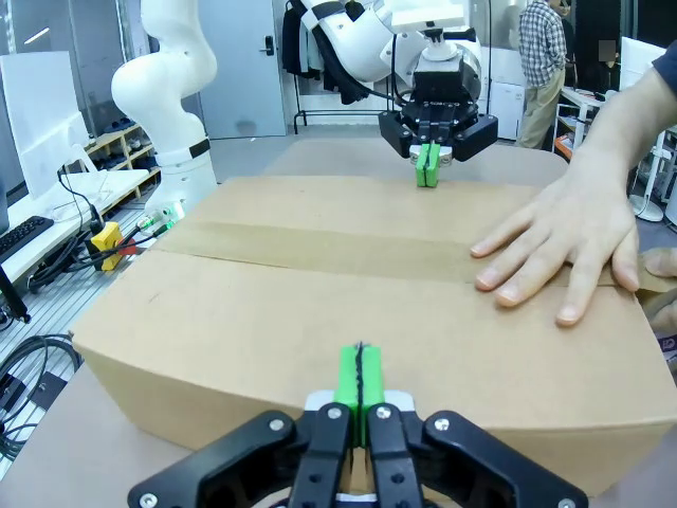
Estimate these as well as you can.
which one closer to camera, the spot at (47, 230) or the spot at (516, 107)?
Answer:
spot at (47, 230)
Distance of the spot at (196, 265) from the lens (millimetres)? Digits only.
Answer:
251
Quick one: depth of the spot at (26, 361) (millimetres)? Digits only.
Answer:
482
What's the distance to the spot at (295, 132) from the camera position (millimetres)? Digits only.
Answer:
3857
